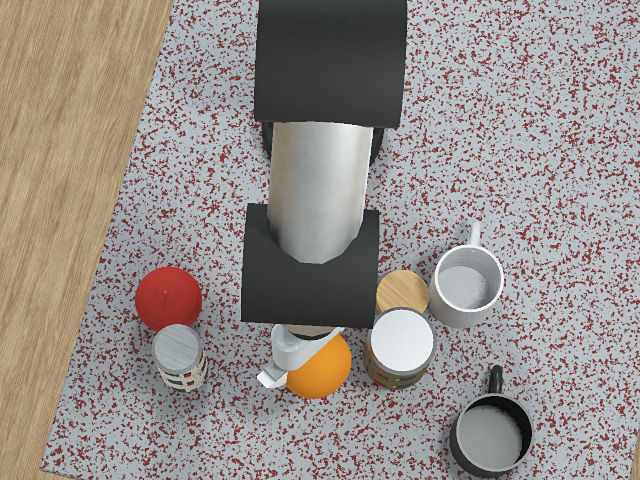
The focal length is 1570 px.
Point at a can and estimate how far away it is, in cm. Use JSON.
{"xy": [399, 348], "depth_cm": 165.9}
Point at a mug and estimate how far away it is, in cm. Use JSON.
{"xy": [465, 283], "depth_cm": 178.7}
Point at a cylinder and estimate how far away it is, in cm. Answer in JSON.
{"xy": [402, 291], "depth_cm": 176.2}
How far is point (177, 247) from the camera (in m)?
1.794
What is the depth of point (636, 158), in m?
1.831
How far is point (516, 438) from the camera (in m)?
1.745
